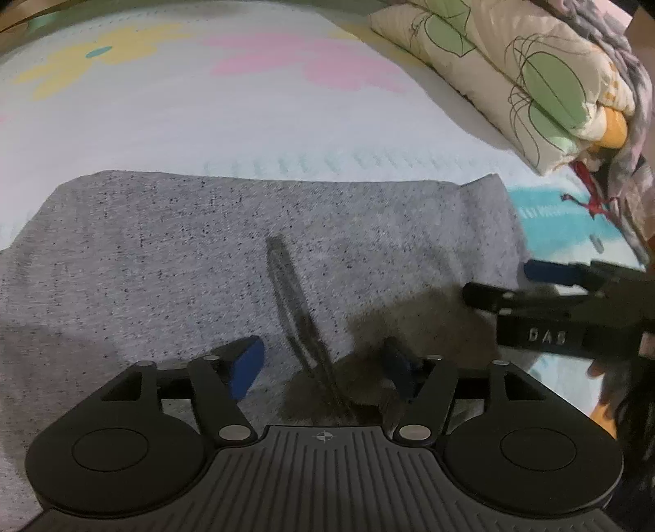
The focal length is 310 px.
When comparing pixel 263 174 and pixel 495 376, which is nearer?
pixel 495 376

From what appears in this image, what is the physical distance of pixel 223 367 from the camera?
10.0 cm

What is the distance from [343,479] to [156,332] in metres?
0.125

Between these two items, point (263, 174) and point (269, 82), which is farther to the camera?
point (269, 82)

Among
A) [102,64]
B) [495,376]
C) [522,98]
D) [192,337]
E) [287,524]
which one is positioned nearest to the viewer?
[287,524]

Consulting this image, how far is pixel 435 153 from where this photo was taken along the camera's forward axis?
0.981 ft

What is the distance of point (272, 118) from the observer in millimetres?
258

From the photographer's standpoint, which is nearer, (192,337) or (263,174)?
(192,337)

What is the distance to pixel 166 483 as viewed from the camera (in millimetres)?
44

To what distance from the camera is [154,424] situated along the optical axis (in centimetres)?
6.1

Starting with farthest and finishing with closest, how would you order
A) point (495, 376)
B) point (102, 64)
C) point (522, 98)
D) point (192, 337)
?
point (522, 98) > point (102, 64) > point (192, 337) > point (495, 376)

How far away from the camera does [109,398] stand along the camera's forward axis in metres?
0.071

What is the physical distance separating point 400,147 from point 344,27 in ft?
1.754

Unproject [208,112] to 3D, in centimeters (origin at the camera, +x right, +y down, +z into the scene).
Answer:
(-10.5, -15.5, 24.4)

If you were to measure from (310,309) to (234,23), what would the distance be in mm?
589

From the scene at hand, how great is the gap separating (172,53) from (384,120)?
0.311 m

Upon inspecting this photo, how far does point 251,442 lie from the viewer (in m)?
0.062

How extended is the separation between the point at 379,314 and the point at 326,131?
0.187 metres

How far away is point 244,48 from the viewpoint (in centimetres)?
35.2

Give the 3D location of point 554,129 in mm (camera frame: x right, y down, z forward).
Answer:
(381, -243, 348)

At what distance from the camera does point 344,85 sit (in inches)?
13.36

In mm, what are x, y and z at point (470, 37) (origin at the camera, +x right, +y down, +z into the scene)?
(275, -442, 382)

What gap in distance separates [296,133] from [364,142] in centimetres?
6.7
